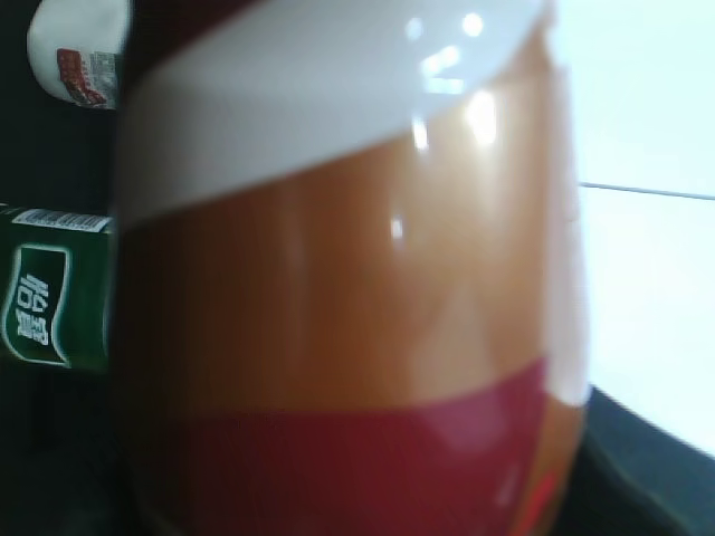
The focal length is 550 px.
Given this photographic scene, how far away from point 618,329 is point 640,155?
0.106 m

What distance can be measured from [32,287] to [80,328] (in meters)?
0.016

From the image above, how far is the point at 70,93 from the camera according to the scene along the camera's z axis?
0.205 metres

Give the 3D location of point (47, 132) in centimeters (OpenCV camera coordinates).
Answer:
(-12.5, -4.6, 22.2)

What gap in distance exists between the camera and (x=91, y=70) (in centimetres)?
19.6

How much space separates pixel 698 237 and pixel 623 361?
84 millimetres

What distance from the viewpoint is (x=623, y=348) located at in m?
0.333

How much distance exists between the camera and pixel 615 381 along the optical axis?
0.334m

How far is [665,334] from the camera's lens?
0.327 m

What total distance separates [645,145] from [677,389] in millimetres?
145

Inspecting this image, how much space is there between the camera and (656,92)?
0.327 m

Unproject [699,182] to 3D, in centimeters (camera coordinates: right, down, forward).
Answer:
(20.0, -3.8, 32.6)

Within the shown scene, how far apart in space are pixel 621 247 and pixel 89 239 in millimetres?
301

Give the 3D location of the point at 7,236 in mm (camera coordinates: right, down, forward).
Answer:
(-93, -3, 146)

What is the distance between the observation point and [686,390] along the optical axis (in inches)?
12.61

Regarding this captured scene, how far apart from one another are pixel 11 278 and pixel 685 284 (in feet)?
1.098

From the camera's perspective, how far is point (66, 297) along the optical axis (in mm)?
140

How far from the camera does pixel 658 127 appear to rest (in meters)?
0.331
